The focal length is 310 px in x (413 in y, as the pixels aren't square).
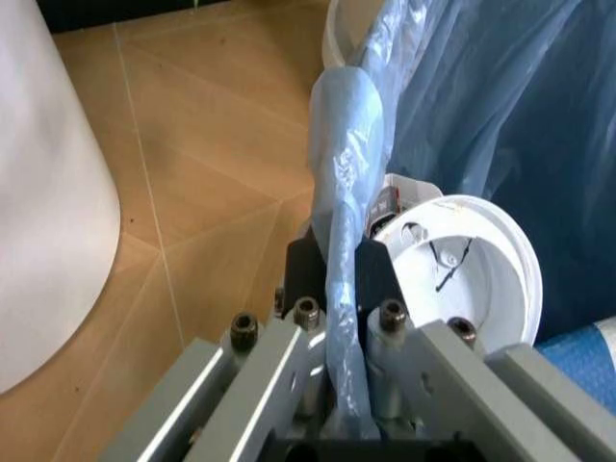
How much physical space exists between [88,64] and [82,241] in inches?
14.90

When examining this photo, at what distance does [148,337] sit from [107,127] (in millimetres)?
316

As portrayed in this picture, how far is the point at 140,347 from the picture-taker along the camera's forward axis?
1.469 ft

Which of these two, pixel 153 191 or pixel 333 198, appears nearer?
pixel 333 198

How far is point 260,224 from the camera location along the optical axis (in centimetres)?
54.9

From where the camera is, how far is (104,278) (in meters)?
0.45

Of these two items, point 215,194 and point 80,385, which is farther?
point 215,194

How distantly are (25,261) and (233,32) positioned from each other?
1.820ft

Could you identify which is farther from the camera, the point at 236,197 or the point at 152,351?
the point at 236,197

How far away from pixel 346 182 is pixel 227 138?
535mm

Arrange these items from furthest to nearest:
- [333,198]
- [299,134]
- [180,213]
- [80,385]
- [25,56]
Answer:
[299,134] > [180,213] > [80,385] > [25,56] > [333,198]

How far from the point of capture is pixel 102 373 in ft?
1.41

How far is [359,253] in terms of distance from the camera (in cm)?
11.7

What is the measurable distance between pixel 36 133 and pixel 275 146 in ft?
1.24

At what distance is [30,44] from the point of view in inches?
11.55

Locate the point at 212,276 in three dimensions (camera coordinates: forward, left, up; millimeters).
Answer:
(502, 149, -53)

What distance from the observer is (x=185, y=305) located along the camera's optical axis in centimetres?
47.8

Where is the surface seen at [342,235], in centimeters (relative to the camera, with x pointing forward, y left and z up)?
(10.2, -1.2, -0.1)

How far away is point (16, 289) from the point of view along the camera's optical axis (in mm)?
327

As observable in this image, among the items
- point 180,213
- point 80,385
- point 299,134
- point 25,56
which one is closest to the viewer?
point 25,56

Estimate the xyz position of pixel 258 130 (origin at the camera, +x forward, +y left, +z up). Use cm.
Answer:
(62.4, 9.3, 15.2)

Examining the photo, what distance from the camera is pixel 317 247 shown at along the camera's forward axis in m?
0.12

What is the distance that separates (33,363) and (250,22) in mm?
644
